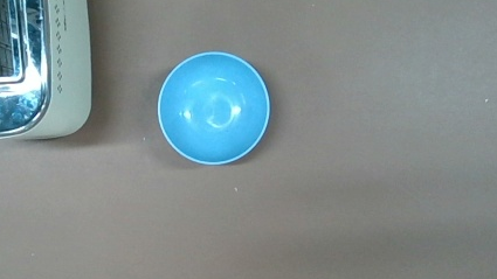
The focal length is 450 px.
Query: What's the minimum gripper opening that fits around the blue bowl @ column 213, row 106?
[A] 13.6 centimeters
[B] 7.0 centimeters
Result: [A]
